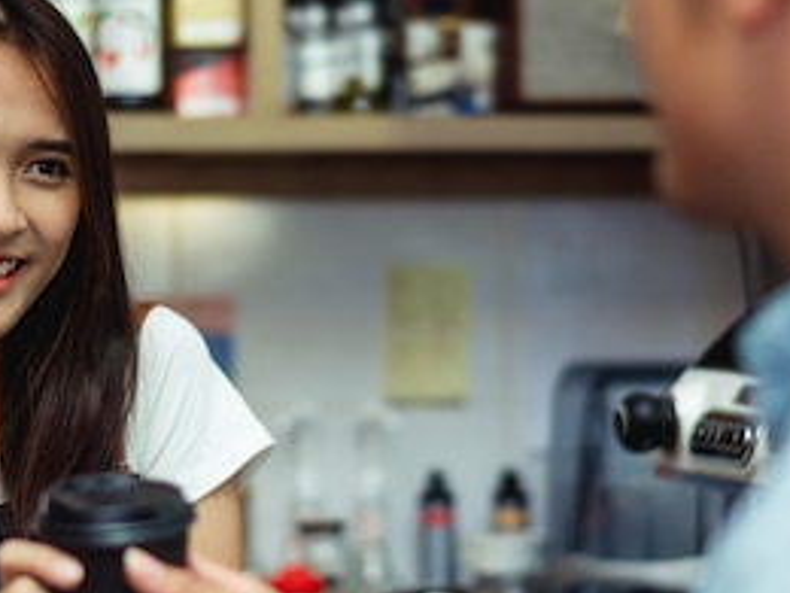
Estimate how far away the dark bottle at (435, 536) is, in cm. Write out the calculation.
Endpoints: (437, 468), (437, 589)
Real size ≈ 16.3 cm
Size in pixels = 589 - 468 = 121 px
Focal length ≈ 2280 px
Distance = focal length * real size / size in pixels = 2280 * 16.3 / 121 = 307.1 cm
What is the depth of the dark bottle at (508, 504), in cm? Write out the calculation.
Endpoints: (510, 466), (509, 534)
Real size ≈ 9.2 cm
Size in pixels = sqrt((510 - 509)^2 + (534 - 466)^2) = 68 px
Distance = focal length * real size / size in pixels = 2280 * 9.2 / 68 = 308.5 cm
